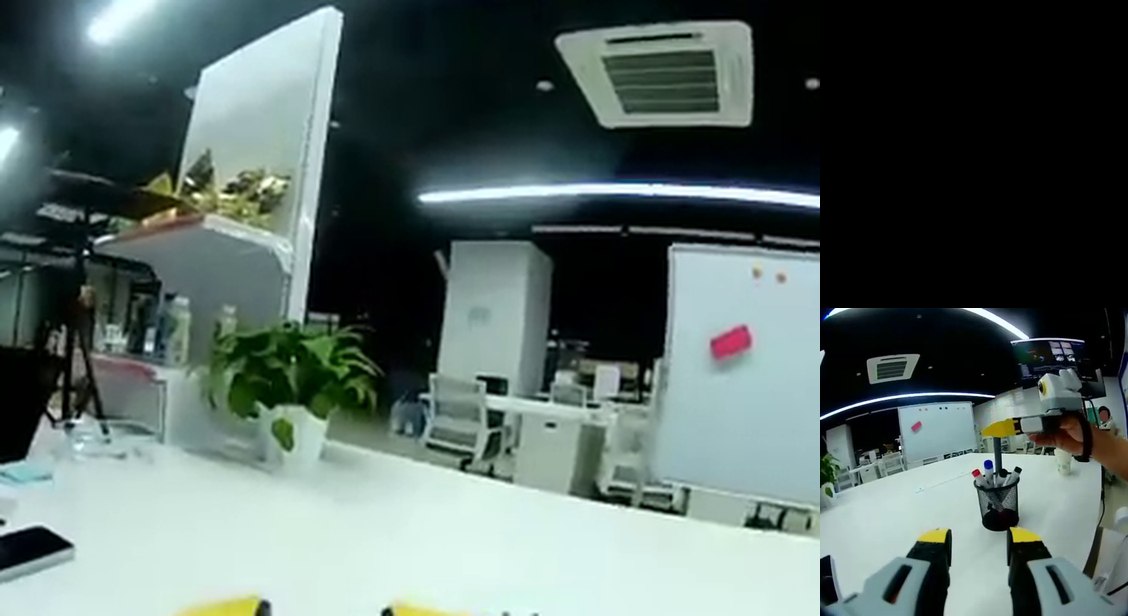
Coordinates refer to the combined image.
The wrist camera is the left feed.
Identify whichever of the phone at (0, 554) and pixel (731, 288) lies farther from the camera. Pixel (731, 288)
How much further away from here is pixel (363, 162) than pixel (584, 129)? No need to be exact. 1.0 m
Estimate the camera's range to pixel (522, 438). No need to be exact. 3.1 m
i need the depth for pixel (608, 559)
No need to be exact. 0.6 m
